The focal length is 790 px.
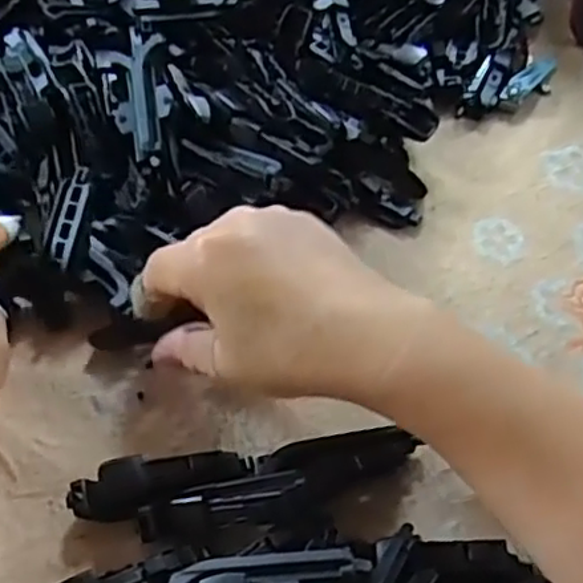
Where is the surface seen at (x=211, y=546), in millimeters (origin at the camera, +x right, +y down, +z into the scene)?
(-32, 102, 307)

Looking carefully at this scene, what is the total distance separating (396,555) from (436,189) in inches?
8.92

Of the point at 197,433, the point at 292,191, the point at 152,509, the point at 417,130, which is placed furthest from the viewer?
the point at 417,130

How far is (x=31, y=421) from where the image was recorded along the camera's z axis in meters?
0.355

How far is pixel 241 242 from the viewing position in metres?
0.301

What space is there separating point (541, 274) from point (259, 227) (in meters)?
0.169

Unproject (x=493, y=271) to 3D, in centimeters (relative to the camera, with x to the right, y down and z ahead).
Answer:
(10.4, -0.9, 40.3)

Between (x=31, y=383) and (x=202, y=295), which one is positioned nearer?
(x=202, y=295)

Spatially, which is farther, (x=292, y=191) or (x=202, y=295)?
(x=292, y=191)

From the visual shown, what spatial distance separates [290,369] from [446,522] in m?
0.101

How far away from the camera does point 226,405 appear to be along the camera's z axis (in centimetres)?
35.7

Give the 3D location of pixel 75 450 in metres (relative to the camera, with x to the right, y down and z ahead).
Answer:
(-0.095, 0.071, 0.346)

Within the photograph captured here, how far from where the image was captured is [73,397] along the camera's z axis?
1.187 ft

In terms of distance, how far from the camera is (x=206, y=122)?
41.5cm

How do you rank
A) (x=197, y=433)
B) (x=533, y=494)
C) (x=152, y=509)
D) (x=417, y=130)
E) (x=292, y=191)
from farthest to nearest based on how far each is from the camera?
(x=417, y=130), (x=292, y=191), (x=197, y=433), (x=152, y=509), (x=533, y=494)

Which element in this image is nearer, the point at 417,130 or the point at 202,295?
the point at 202,295

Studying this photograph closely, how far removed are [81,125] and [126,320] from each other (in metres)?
0.117

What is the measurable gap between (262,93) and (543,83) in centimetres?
18.3

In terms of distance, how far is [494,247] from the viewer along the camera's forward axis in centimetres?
41.3

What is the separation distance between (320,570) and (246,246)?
122 mm

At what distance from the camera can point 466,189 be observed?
44.1 cm

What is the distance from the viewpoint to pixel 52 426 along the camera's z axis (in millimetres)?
353

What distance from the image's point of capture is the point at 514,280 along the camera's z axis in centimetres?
39.9
